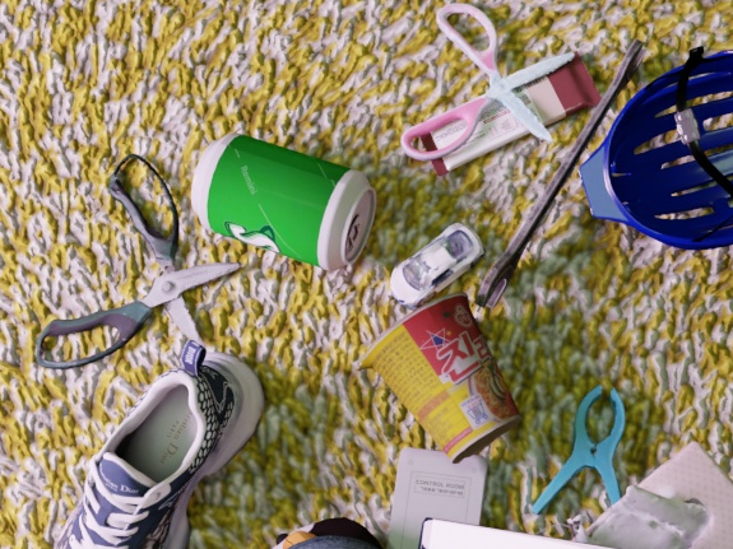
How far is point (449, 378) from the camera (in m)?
0.89
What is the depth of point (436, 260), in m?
0.99
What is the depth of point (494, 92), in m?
1.01
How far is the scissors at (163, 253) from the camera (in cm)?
103.5
